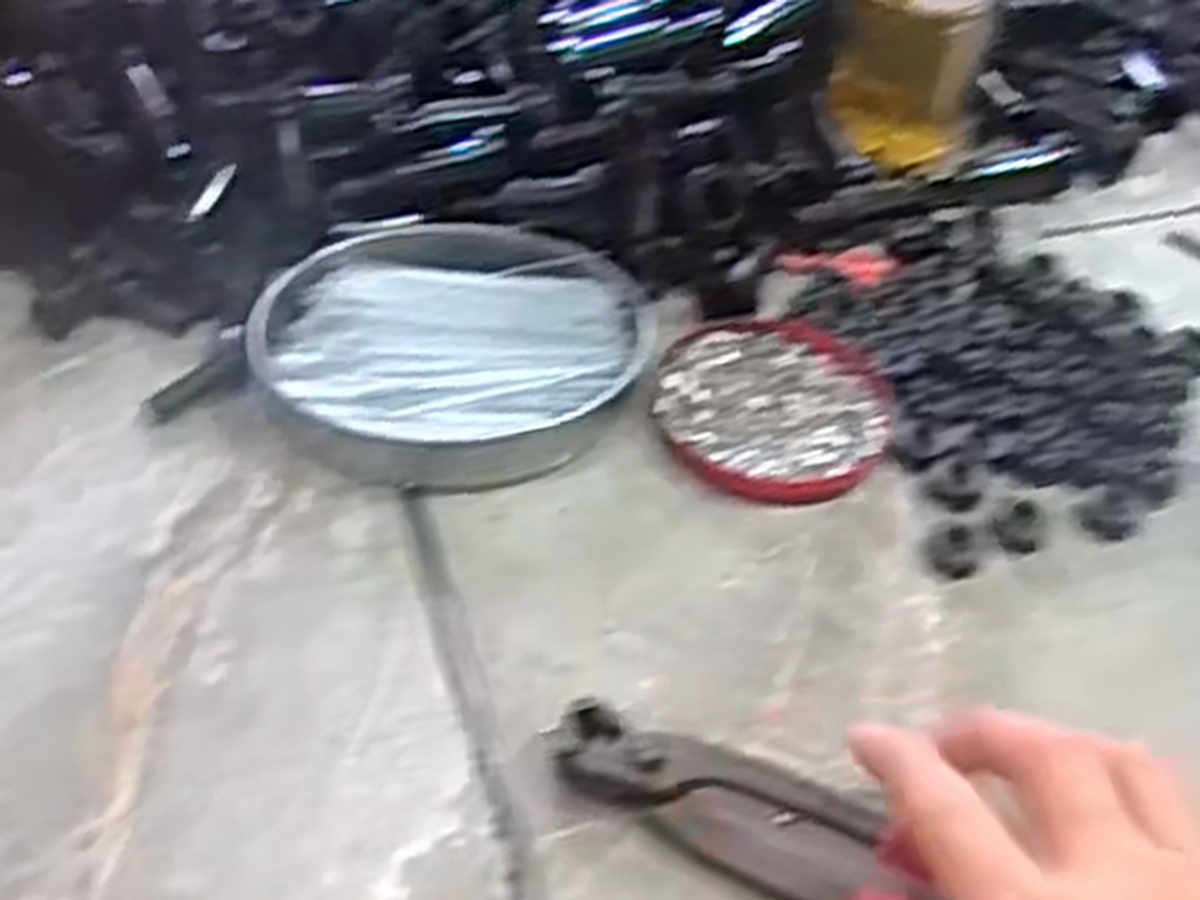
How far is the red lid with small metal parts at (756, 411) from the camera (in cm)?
52.8
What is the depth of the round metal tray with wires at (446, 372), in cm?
53.5
